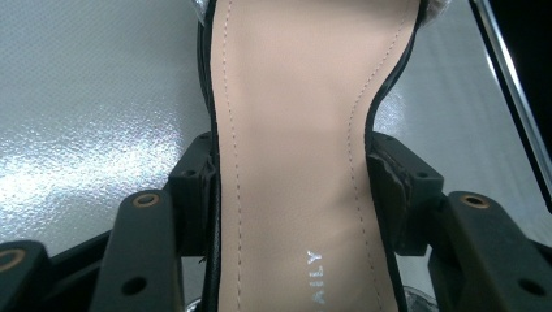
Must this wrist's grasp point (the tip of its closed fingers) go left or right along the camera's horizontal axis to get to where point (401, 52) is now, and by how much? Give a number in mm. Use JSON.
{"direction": "right", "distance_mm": 38}

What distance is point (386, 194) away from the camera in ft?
0.271

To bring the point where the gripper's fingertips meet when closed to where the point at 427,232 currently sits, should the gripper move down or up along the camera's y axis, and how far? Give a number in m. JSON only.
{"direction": "down", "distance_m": 0.025}

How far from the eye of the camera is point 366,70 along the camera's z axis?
0.317 feet

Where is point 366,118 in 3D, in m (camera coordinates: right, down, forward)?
(0.030, -0.013, 0.095)

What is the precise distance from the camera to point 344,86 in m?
0.096

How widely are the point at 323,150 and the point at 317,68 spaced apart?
2.9 cm

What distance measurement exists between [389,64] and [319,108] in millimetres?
29

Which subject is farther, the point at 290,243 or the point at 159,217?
the point at 290,243

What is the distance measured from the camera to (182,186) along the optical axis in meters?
0.074

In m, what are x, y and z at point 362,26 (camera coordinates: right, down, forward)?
(0.030, -0.046, 0.099)

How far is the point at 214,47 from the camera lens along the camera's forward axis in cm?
9.5

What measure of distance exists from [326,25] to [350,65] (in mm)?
17

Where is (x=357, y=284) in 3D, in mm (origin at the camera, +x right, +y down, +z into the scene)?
(23, 36, 80)

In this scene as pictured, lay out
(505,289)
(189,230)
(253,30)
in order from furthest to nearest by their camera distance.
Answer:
(253,30), (189,230), (505,289)

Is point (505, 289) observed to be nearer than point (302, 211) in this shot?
Yes

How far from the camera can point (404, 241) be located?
0.248ft

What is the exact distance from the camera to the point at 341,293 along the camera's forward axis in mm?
79

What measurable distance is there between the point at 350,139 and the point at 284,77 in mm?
31

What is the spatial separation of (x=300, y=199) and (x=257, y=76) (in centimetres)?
4.4

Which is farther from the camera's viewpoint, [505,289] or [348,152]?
[348,152]

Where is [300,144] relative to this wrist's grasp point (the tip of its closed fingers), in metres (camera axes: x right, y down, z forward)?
(0.003, 0.001, -0.015)

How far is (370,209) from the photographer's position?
87 mm

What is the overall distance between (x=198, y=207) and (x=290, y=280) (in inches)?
1.32

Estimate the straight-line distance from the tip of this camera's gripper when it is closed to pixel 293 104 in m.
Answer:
0.018

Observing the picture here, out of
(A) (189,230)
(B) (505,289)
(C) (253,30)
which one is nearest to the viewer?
(B) (505,289)

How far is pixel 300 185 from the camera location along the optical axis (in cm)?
8.9
